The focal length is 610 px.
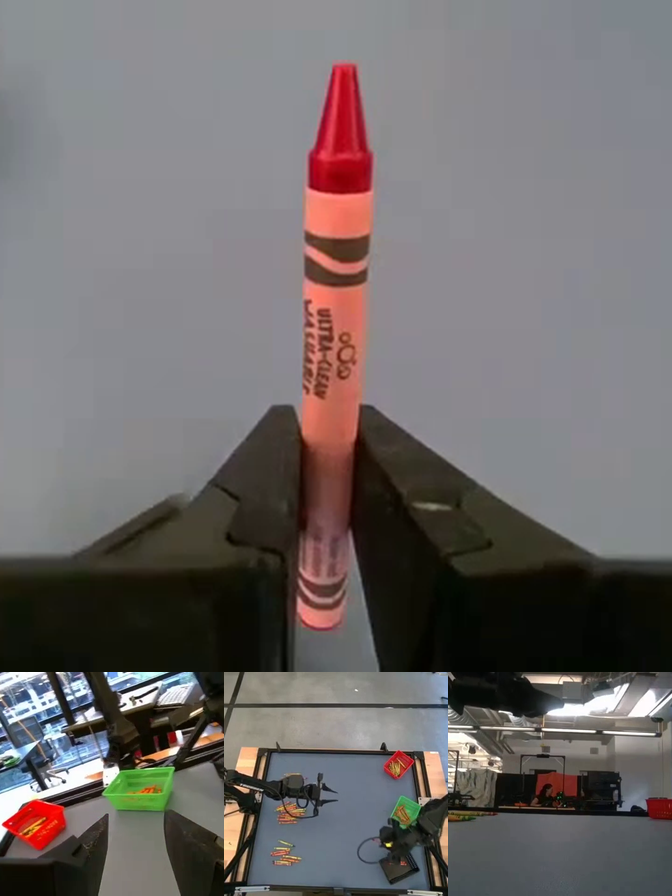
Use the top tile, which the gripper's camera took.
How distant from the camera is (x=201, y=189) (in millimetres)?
273

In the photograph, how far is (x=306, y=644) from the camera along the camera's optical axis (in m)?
0.240

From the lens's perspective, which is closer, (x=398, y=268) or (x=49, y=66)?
(x=398, y=268)

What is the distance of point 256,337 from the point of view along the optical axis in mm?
261

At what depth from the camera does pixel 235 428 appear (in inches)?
10.08

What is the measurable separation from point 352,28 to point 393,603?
0.261 meters

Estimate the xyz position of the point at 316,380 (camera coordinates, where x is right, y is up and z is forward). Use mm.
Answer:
(-3, -6, 86)

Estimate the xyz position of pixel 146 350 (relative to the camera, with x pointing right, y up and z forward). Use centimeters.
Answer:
(-8.5, -0.6, 26.5)

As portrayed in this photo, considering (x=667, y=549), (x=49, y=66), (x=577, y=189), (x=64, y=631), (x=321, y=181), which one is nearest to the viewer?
(x=64, y=631)

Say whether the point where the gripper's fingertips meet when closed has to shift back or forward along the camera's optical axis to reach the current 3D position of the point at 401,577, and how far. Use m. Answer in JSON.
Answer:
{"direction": "back", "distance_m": 0.033}

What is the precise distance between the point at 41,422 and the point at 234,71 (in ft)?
0.610

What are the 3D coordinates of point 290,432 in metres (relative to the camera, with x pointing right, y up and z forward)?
(-0.007, -0.014, 0.089)

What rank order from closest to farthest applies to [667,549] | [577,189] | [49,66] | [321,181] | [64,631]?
[64,631], [321,181], [667,549], [577,189], [49,66]

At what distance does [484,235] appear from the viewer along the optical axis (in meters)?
0.257

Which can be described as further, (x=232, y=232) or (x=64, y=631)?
(x=232, y=232)

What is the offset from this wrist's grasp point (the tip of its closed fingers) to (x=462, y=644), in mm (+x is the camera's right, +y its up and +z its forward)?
(14, -13, -48)

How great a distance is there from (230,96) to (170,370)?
130 mm

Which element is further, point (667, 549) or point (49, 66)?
point (49, 66)

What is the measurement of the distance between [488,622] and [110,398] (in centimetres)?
23.7

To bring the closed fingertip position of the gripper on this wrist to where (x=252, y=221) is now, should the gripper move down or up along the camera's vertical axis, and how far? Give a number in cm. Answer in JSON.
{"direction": "up", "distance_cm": 6.9}

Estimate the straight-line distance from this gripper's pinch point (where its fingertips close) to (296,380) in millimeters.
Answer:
148

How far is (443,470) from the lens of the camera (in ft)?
0.258

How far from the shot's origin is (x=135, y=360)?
0.265 m

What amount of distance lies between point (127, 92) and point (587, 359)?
0.238 meters

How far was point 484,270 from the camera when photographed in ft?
0.837

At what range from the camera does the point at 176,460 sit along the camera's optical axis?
0.842ft
